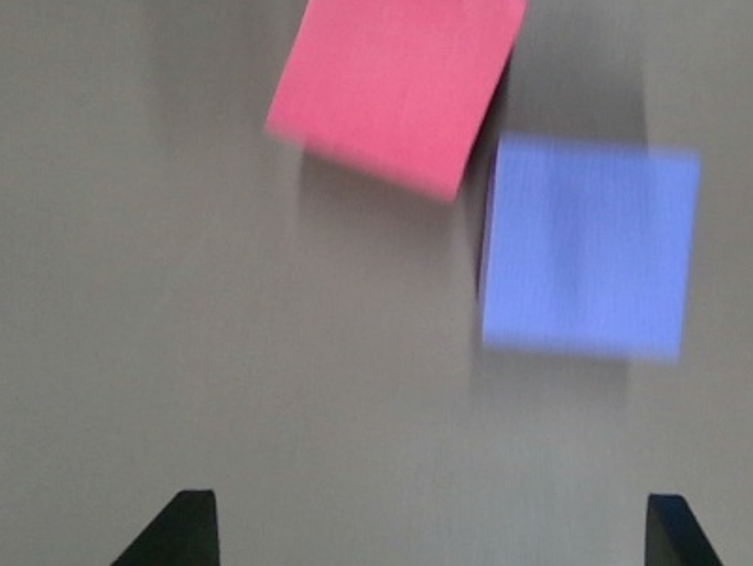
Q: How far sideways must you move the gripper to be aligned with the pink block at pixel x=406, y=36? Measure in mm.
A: left 10 millimetres
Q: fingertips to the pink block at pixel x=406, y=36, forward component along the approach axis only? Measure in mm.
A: approx. 55 millimetres
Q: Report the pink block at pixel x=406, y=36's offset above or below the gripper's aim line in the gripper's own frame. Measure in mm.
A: up 122 millimetres
